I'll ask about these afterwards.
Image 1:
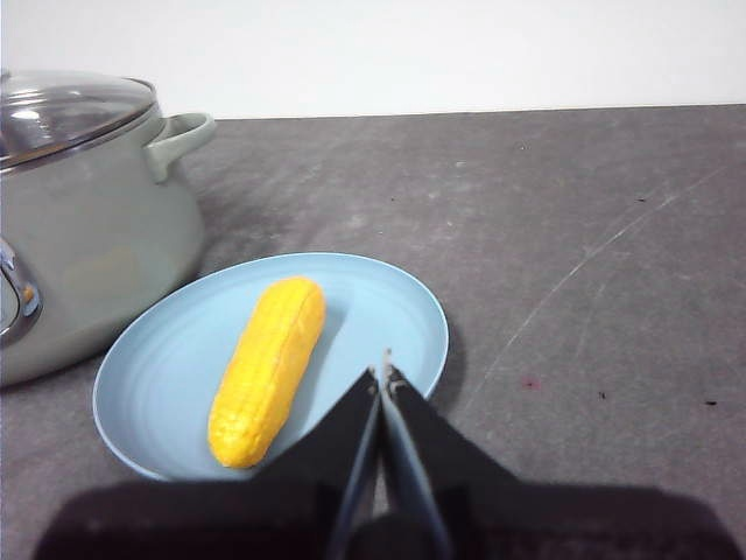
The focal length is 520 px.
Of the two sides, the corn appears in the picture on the left.
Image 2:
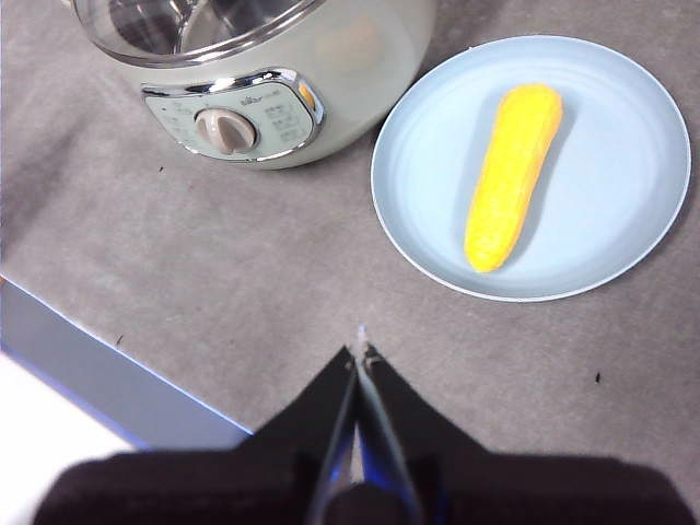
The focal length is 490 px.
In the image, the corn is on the right.
